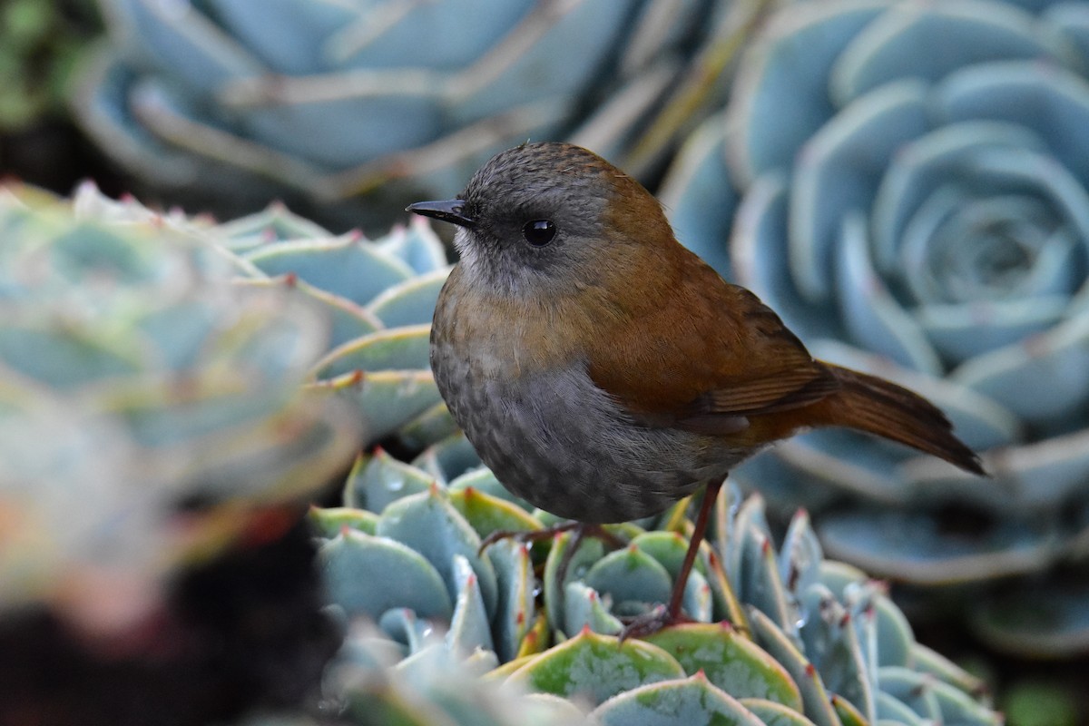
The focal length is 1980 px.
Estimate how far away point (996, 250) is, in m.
0.565
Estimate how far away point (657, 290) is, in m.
0.439
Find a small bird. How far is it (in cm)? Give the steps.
Position in the image: (625, 352)
Edges: (407, 208), (978, 469)
Size in pixels = √((978 - 407)² + (469 - 208)²) = 628 px
Real size ≈ 13.8 cm
Distance = focal length × real size / size in pixels = 1980 × 13.8 / 628 = 43.5 cm
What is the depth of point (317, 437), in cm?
29.4
